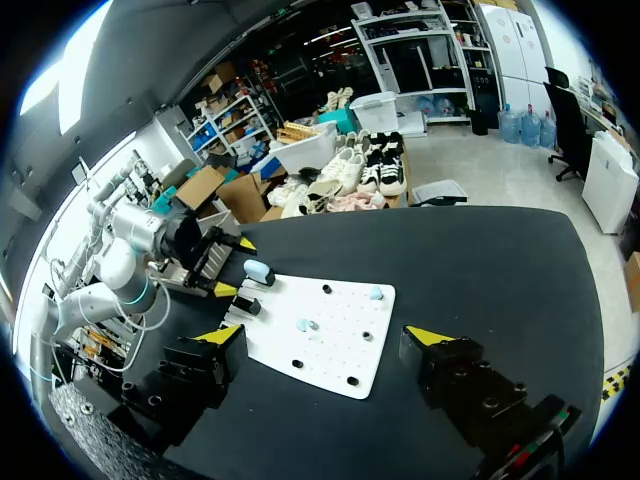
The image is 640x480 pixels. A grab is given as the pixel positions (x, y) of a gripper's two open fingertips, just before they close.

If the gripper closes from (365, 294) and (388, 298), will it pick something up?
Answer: Yes

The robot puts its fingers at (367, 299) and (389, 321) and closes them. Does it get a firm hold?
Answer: No

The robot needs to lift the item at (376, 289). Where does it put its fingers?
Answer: [[363, 301], [389, 291]]

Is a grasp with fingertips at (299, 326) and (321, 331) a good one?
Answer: Yes

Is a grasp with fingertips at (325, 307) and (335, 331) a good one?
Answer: No

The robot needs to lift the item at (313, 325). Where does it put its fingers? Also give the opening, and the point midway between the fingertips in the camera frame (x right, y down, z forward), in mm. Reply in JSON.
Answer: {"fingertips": [[303, 346], [317, 312]], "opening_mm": 53, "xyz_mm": [-19, 108, 279]}

